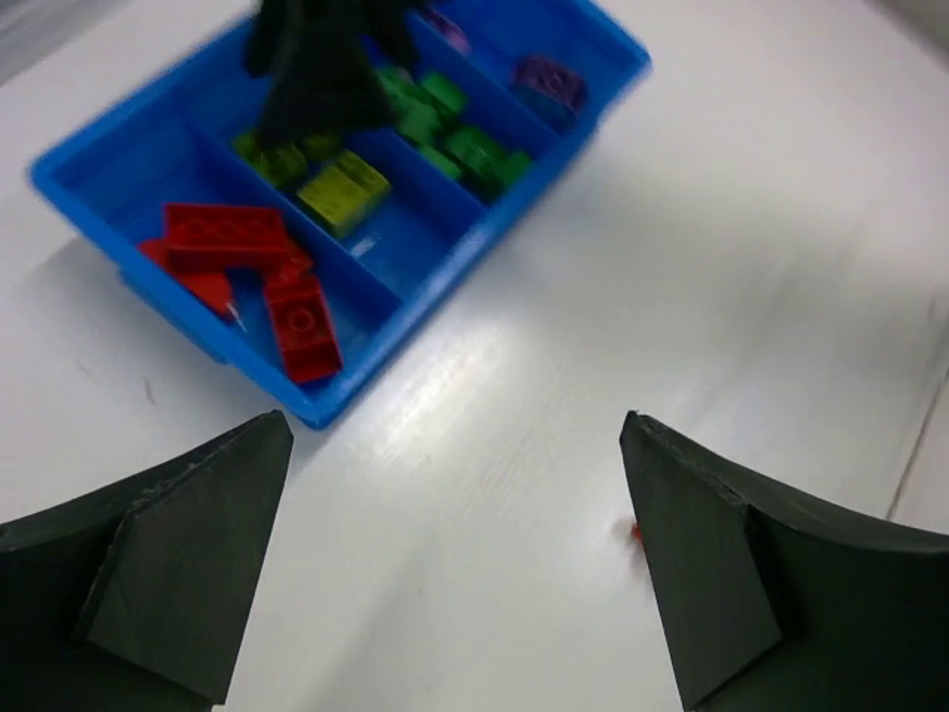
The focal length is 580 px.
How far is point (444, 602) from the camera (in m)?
0.362
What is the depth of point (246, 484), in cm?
12.4
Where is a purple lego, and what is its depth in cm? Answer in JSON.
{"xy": [544, 85], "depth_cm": 43.1}
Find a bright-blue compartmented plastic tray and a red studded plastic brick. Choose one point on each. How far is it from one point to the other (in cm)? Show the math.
Bright-blue compartmented plastic tray: pixel (156, 149), depth ≈ 34.1 cm
Red studded plastic brick: pixel (298, 310), depth ≈ 34.2 cm
Offset across the image ≈ 12.8 cm
Depth offset = 34.2 - 34.1 = 0.1 cm
Total distance = sqrt(offset across the image^2 + depth offset^2) = sqrt(12.8^2 + 0.1^2) = 12.8 cm
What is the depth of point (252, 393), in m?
0.368
